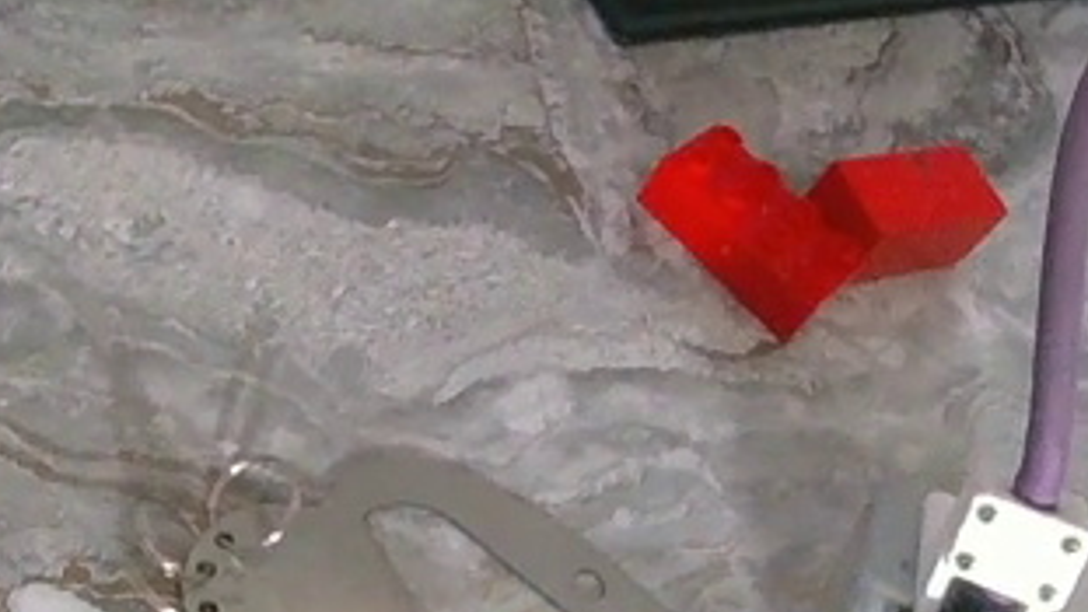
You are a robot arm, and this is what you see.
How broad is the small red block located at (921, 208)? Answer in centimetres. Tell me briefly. roughly 3.8 centimetres
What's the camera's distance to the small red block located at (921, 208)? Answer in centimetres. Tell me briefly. The small red block located at (921, 208) sits about 42.5 centimetres away.
